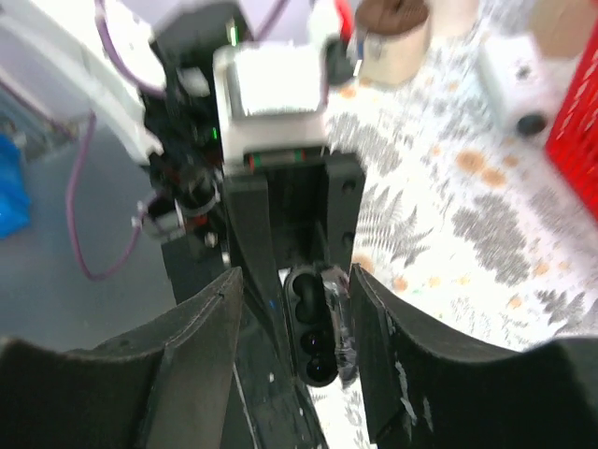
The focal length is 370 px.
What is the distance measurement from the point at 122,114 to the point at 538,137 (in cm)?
56.8

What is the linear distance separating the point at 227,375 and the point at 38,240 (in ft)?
2.069

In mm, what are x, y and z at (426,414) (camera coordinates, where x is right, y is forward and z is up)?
(21, 61, -31)

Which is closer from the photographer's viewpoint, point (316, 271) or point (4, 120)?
point (316, 271)

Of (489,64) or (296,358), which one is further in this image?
(489,64)

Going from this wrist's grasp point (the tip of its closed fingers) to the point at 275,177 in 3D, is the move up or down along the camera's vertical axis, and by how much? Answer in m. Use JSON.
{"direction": "up", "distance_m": 0.047}

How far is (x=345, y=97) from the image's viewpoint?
64.0 centimetres

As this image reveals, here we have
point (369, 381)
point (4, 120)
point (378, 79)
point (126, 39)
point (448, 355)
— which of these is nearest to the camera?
point (448, 355)

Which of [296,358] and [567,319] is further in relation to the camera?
[567,319]

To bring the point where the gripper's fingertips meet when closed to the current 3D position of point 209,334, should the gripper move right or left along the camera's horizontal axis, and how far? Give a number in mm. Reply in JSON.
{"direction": "left", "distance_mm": 21}

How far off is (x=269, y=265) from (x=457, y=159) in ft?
1.449

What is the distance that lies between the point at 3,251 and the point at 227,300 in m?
0.674

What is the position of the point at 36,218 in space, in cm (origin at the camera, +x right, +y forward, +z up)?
(-45.0, 62.2, 1.7)

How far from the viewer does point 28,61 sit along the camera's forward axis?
627mm

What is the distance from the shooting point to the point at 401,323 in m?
0.088

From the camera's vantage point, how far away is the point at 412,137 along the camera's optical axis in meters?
0.576

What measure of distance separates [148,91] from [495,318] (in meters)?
0.438

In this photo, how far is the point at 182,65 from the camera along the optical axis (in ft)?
0.718

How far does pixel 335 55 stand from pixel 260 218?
8.6 cm

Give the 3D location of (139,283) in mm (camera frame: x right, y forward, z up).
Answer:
(-232, 531, -80)

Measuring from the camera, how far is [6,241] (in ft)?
1.998

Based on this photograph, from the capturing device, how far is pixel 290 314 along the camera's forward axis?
0.204 metres

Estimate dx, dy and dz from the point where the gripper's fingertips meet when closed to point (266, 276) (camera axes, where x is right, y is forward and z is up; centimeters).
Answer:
(-1.7, 5.5, -0.7)

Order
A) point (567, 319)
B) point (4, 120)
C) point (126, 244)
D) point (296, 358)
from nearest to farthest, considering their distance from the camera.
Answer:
point (296, 358), point (567, 319), point (126, 244), point (4, 120)

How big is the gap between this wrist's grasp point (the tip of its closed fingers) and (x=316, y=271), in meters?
0.059

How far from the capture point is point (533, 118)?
518 millimetres

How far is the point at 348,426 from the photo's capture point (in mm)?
405
